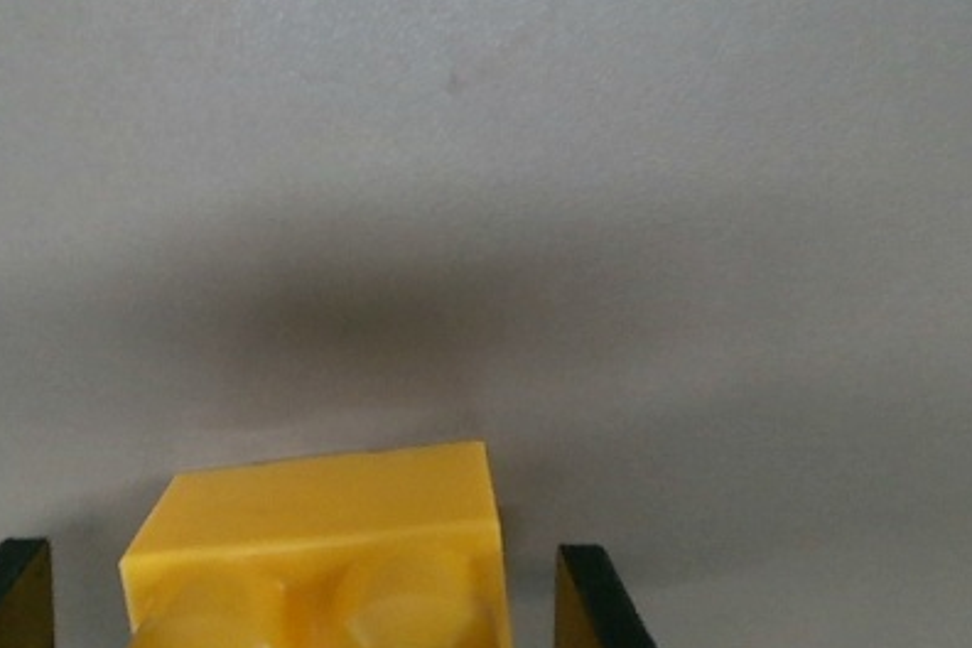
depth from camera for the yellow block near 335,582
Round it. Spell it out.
fifteen centimetres

